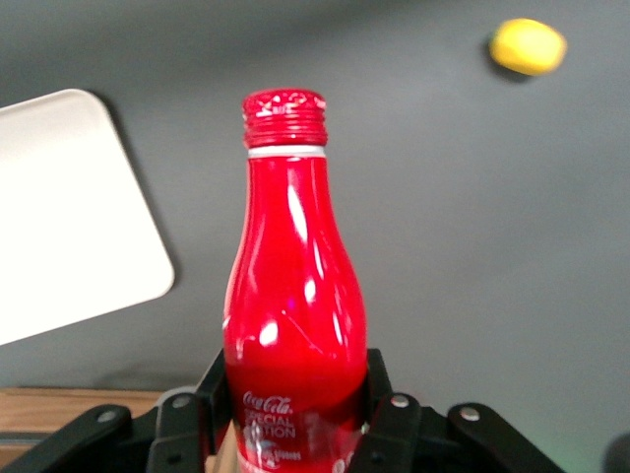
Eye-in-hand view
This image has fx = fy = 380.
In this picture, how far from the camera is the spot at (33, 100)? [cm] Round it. roughly 43 centimeters
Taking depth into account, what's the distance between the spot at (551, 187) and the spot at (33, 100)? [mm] roughly 658 millimeters
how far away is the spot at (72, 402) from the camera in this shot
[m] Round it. roughly 0.50 meters
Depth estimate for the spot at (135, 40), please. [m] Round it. roughly 0.43 meters
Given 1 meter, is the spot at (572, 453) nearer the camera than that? yes
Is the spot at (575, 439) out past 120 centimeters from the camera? no
